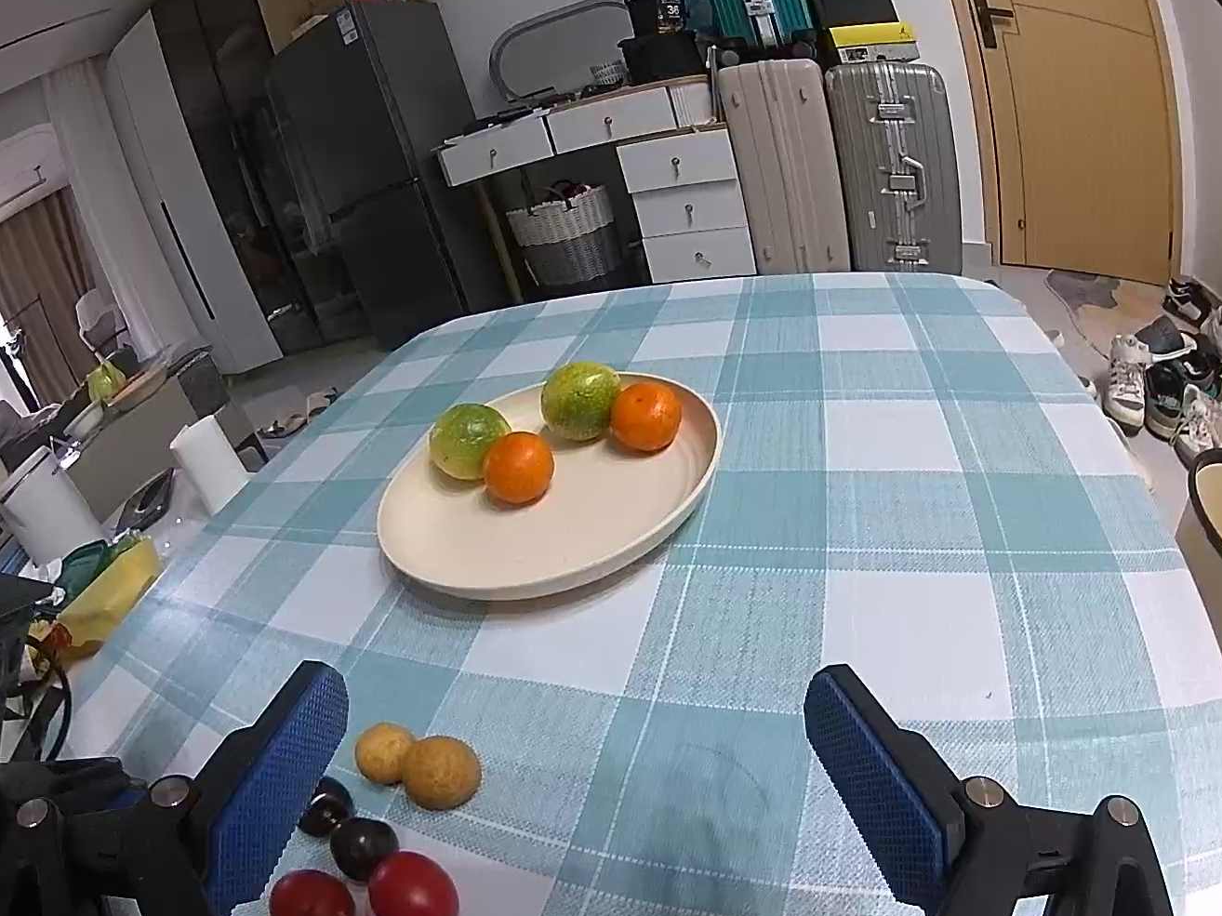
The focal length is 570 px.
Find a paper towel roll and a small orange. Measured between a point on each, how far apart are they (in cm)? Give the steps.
Paper towel roll: at (201, 448), depth: about 60.1 cm
Small orange: at (521, 461), depth: about 30.7 cm
Offset across the image: about 44.4 cm
Depth offset = 60.1 - 30.7 = 29.4 cm
Distance = sqrt(offset across the image^2 + depth offset^2) = sqrt(44.4^2 + 29.4^2) = 53.3 cm
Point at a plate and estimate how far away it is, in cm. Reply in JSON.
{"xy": [614, 503], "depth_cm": 30.4}
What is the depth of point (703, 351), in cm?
43.4
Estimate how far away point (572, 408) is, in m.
0.333
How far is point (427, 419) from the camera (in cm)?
46.9
